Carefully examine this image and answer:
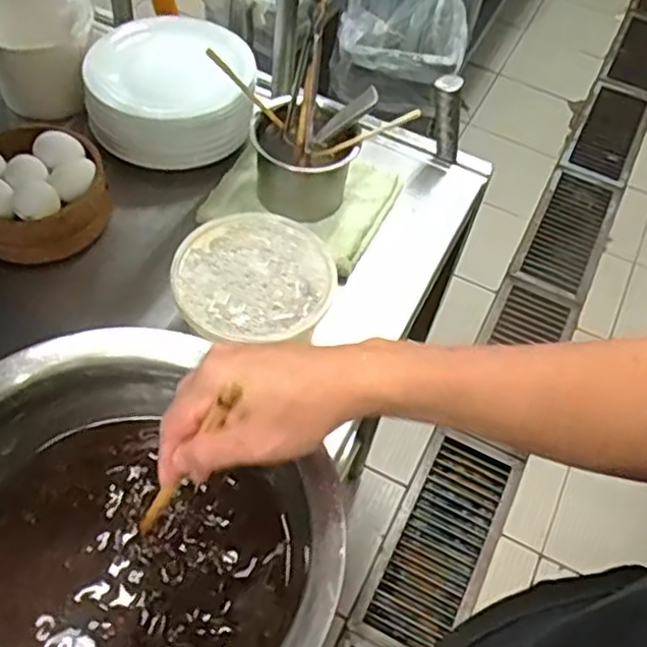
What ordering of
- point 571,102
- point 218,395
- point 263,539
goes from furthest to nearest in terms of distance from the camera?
1. point 571,102
2. point 263,539
3. point 218,395

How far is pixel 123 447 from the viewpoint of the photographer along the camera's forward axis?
1.886 ft

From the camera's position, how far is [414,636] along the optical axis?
55.42 inches

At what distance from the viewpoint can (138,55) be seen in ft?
2.594

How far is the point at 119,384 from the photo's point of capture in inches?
22.02

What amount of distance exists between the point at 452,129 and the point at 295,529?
524 mm

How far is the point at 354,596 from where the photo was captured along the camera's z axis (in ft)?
4.656

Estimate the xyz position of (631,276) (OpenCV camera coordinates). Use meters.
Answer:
(0.859, -0.132, 2.003)

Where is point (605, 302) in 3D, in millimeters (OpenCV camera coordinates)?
(733, -54, 1865)

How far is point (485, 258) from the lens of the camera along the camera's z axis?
1924 millimetres

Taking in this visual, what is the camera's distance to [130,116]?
77.3 cm

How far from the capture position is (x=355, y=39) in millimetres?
1533

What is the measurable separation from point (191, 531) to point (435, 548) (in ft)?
3.496

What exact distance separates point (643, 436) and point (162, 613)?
1.132 ft

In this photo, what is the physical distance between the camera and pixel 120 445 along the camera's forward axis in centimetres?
57.4

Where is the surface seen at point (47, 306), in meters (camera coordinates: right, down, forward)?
(-0.279, -0.017, 0.724)

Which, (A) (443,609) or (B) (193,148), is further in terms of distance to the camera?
(A) (443,609)

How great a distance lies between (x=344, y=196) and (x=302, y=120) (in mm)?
100

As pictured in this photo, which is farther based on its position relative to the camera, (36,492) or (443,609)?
(443,609)

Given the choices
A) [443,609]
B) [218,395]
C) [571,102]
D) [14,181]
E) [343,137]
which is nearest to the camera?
[218,395]

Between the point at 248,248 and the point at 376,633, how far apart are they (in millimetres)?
989

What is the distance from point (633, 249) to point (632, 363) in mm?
1814

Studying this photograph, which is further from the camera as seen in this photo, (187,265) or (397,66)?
(397,66)
